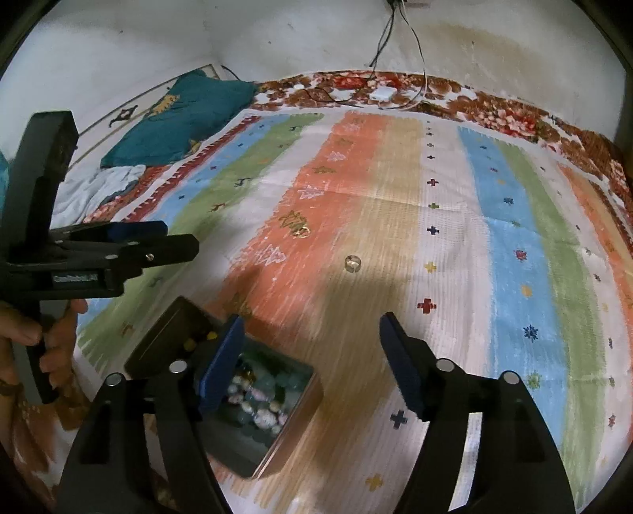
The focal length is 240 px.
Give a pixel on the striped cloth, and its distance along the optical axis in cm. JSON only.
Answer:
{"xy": [455, 277], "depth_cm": 24.2}

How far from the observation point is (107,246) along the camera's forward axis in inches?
3.67

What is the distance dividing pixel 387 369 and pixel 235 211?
31.3cm

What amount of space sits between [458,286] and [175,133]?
783 mm

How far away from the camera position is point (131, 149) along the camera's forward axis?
0.57 metres

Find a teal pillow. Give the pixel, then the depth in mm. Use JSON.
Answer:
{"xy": [186, 119], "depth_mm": 604}

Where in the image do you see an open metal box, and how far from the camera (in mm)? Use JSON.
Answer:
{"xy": [277, 447], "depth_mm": 111}

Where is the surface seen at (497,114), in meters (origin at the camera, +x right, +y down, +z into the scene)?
(0.612, -0.489, 0.536)

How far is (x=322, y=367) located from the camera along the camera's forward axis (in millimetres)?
204

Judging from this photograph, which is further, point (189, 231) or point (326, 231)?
point (189, 231)

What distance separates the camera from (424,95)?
0.64 m

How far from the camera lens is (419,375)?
0.233 ft

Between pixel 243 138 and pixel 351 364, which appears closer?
pixel 351 364

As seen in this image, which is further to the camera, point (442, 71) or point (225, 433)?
point (442, 71)

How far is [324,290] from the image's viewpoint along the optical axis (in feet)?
0.85

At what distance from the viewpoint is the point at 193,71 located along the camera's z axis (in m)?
0.78

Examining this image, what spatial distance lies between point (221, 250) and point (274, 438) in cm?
24.3

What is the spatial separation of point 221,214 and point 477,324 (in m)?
0.39

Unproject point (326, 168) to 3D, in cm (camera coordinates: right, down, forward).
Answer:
(2.0, -16.4, 42.0)

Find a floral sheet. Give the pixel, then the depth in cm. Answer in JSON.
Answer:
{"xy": [499, 115], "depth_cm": 53.2}

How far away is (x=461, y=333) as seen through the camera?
0.20 meters
